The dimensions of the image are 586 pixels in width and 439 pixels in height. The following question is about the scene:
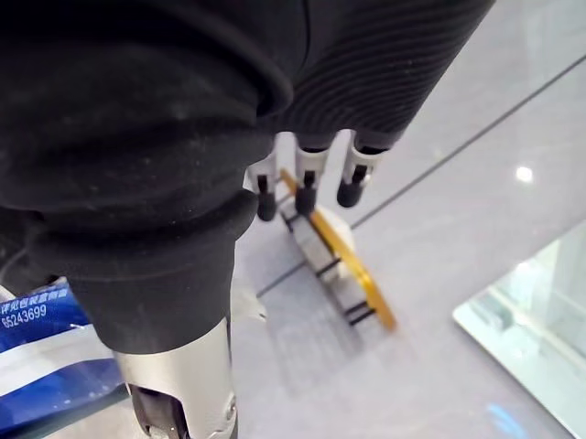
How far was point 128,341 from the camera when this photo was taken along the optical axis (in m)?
0.07

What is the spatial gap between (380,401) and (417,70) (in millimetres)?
331

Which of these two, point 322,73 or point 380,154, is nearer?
point 322,73

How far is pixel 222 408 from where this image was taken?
9.6 cm

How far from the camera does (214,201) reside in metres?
0.06

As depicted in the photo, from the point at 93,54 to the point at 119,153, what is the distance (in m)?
0.01

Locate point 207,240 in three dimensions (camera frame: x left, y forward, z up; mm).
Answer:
(17, 60, -2)

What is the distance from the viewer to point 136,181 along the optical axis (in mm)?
44

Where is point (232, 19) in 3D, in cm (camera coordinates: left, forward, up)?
(0.9, 4.8, 3.7)

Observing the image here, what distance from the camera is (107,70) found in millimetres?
39

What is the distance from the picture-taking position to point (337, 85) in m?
0.09

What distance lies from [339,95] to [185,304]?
82 mm

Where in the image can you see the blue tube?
(37,353)

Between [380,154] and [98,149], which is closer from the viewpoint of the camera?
[98,149]

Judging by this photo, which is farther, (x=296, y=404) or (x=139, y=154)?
(x=296, y=404)

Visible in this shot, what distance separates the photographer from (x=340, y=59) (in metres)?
0.08

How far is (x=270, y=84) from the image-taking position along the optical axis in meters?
0.07
